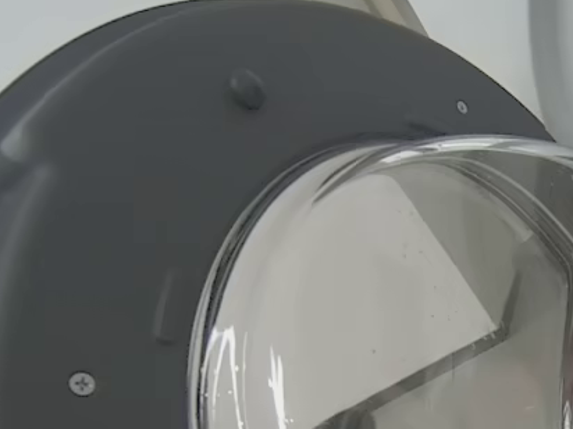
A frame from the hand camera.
| camera depth of the point at (501, 361) | 228 millimetres |
| range to the point at (248, 195) | 248 millimetres |
| direct distance the point at (220, 221)–the point at (248, 195) | 14 millimetres |
| range to the point at (160, 240) | 229 millimetres |
